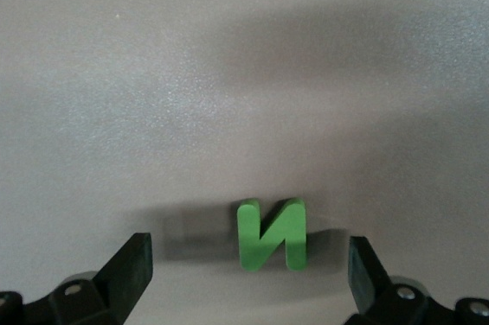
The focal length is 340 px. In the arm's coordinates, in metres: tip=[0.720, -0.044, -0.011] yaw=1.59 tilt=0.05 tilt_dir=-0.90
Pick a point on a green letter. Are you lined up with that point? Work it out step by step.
Green letter: pixel (287, 227)
Going straight down, the gripper lands at: (250, 252)
Offset right in the image ≈ 0.018 m
Offset up in the image ≈ 0.020 m
Image right, in the arm's axes = (cos(yaw), sin(yaw)) = (cos(1.59), sin(1.59)) = (-0.019, 1.000)
Image up, in the arm's axes = (-sin(yaw), cos(yaw)) = (-1.000, -0.019)
Move = offset right × image right + offset up × image up = 0.018 × (-0.019, 1.000) + 0.020 × (-1.000, -0.019) = (-0.020, 0.018) m
Goal = tip + move = (0.720, -0.044) + (-0.020, 0.018) = (0.700, -0.026) m
Length of the move = √((-0.020)² + 0.018²) = 0.027 m
Lined up (within 0.02 m)? 0.027 ≥ 0.02, so no
